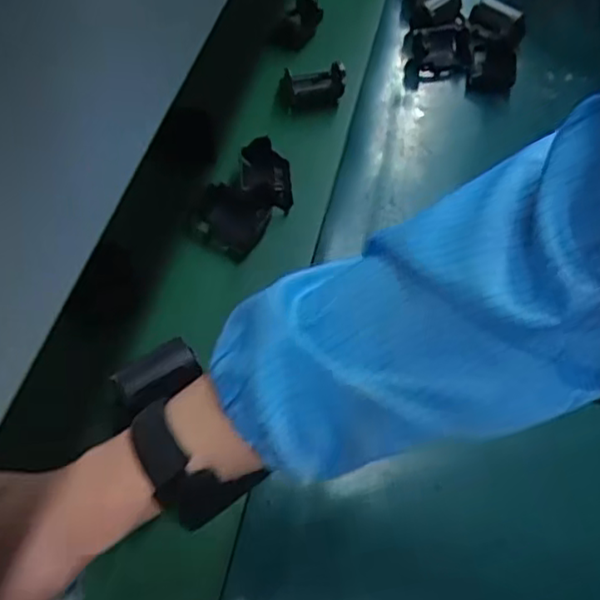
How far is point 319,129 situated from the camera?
29.63 inches

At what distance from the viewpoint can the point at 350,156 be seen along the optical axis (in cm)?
71.1

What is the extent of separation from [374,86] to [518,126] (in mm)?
189

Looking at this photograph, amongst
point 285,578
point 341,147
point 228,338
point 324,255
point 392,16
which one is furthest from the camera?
point 392,16

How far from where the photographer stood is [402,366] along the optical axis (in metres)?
0.321

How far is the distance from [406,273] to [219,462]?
13.8cm

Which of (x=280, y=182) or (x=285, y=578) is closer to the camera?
(x=285, y=578)

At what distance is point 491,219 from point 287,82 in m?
0.492

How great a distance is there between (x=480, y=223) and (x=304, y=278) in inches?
4.09

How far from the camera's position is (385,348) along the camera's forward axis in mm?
322

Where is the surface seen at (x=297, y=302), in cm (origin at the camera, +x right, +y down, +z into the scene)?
(-0.1, 0.1, 34.4)

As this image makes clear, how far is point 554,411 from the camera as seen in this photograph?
325mm

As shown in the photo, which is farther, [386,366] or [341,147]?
[341,147]

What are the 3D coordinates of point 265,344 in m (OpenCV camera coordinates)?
(-0.017, 0.022, 0.330)

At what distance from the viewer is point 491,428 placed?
1.065 ft

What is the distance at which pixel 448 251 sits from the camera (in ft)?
1.004

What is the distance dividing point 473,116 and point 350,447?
57.4 centimetres

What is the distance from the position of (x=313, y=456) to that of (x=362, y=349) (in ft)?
0.201

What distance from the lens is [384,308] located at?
1.056 feet

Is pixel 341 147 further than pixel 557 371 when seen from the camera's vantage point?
Yes

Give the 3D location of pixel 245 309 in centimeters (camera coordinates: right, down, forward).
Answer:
(-2.9, 0.5, 35.7)

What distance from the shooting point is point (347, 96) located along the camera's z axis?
2.522 feet

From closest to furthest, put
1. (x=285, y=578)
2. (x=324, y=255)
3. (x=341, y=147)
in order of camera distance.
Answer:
(x=285, y=578), (x=324, y=255), (x=341, y=147)
